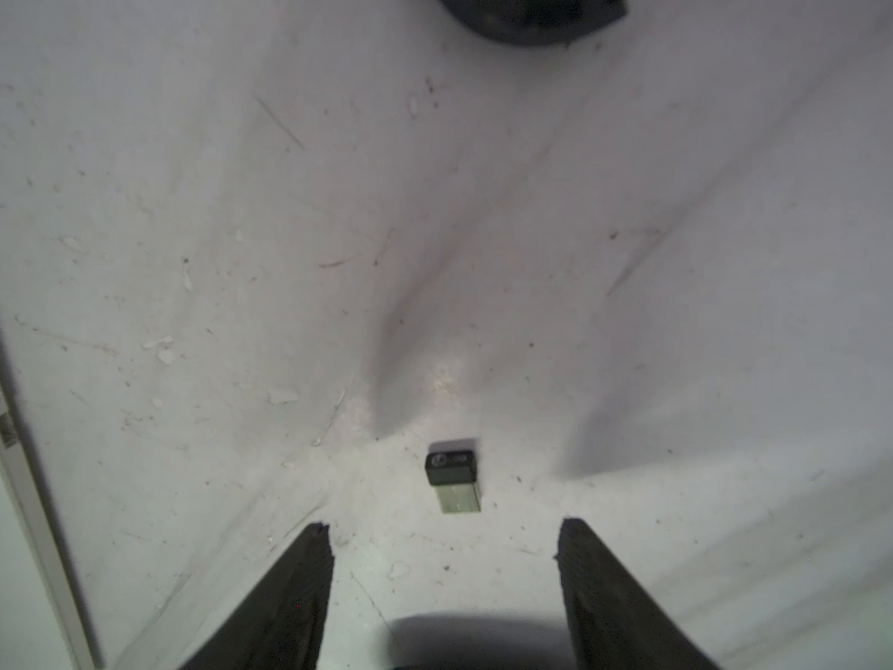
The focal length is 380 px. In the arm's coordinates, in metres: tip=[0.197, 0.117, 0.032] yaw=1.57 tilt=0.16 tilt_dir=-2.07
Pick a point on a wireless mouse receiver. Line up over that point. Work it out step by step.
Wireless mouse receiver: pixel (451, 482)
Where the gripper would land: (451, 490)
Offset right in the image: about -0.001 m
Offset up in the image: about 0.003 m
Image right, in the arm's axes = (cos(yaw), sin(yaw)) = (cos(1.57), sin(1.57)) = (0.001, 1.000)
Image up, in the arm's axes = (-sin(yaw), cos(yaw)) = (-1.000, 0.001)
Move = offset right * image right + offset up * image up = -0.001 * (0.001, 1.000) + 0.003 * (-1.000, 0.001) = (-0.003, -0.001) m
Goal = tip + move = (0.197, 0.117) + (-0.003, -0.001) = (0.194, 0.116) m
Length of the move = sqrt((-0.003)^2 + (-0.001)^2) = 0.003 m
Lined up to begin with (within 0.02 m)? 0.003 < 0.02, so yes
